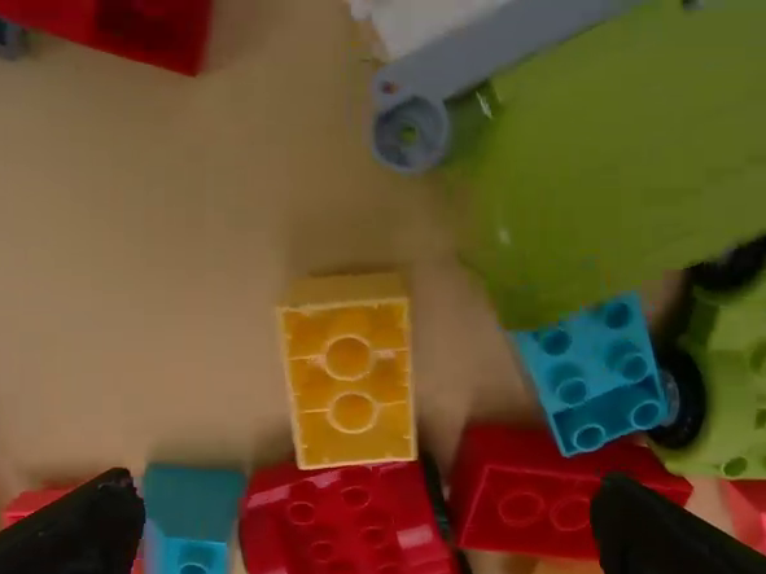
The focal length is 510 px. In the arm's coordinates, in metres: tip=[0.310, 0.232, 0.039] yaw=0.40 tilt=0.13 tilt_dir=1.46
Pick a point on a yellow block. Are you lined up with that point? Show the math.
Yellow block: pixel (349, 371)
Going straight down, the gripper lands at: (354, 393)
Offset right in the image ~ -0.001 m
Offset up in the image ~ 0.007 m
Image right, in the arm's axes = (cos(yaw), sin(yaw)) = (cos(0.40), sin(0.40)) = (0.921, 0.389)
Image up, in the arm's axes = (-sin(yaw), cos(yaw)) = (-0.389, 0.921)
Move = offset right * image right + offset up * image up = -0.001 * (0.921, 0.389) + 0.007 * (-0.389, 0.921) = (-0.004, 0.006) m
Target = tip + move = (0.310, 0.232) + (-0.004, 0.006) = (0.306, 0.238) m
Length of the move = sqrt((-0.004)**2 + 0.006**2) = 0.007 m
Lined up (within 0.02 m)? 0.007 < 0.02, so yes
